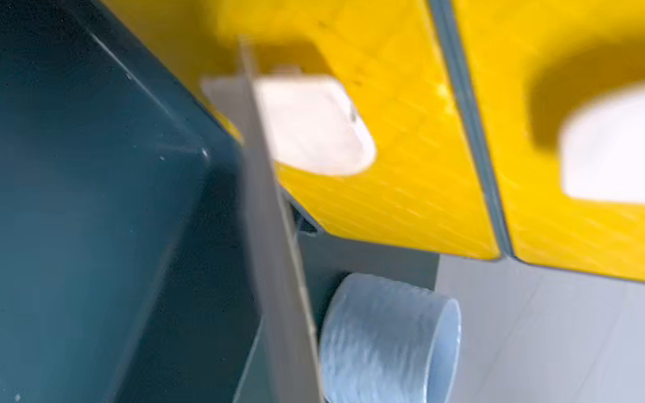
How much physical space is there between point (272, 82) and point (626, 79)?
6.6cm

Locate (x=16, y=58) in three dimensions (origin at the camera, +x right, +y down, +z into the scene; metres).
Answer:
(-0.098, -0.042, 0.180)

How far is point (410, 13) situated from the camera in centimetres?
9.6

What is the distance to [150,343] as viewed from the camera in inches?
8.65

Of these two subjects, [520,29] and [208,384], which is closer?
[520,29]

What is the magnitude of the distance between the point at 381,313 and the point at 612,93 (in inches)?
11.41

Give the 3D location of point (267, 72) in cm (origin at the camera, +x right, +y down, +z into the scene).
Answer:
(-1.2, -2.6, 12.2)

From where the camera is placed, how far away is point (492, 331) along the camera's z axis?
64.9cm

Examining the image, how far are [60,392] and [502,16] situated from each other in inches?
7.69

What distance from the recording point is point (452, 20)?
9.4 cm

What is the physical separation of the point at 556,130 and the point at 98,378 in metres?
0.19

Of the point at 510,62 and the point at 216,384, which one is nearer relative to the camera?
the point at 510,62

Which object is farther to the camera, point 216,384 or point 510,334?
point 510,334

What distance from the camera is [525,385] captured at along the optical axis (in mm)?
618

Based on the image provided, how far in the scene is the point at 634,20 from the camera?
0.08 m

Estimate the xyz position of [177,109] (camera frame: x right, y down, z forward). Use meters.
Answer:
(-0.062, -0.035, 0.236)

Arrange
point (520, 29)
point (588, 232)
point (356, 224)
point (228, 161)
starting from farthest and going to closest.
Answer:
point (228, 161) → point (356, 224) → point (588, 232) → point (520, 29)

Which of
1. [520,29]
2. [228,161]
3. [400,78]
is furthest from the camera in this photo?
[228,161]

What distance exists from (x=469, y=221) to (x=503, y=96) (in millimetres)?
63

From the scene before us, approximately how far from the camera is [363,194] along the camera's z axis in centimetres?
16.8

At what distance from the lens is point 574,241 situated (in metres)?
0.15

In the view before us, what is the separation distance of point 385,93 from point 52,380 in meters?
0.16

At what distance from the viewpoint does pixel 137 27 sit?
0.12 metres
